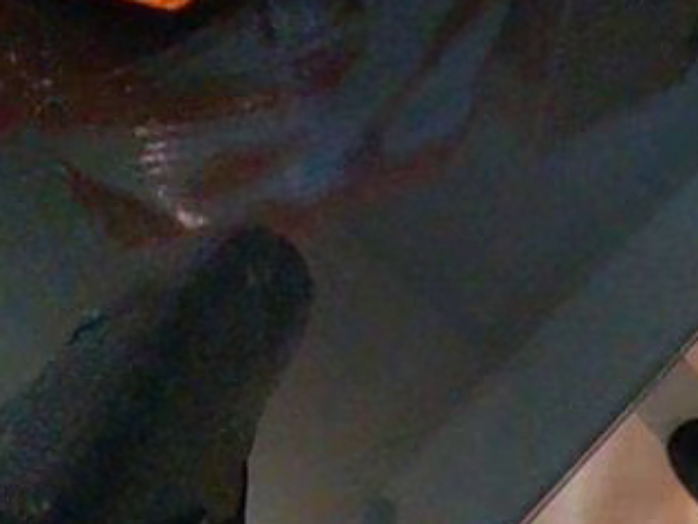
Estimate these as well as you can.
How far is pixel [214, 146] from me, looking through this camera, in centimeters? Approx. 29.7 centimeters.
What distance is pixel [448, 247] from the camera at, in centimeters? Approx. 28.2 centimeters.
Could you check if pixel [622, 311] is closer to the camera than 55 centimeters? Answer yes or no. Yes.
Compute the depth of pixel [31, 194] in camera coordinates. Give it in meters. Approx. 0.294 meters.
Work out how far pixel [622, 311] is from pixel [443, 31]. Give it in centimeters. Approx. 11.5 centimeters.
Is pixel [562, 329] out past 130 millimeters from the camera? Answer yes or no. Yes.
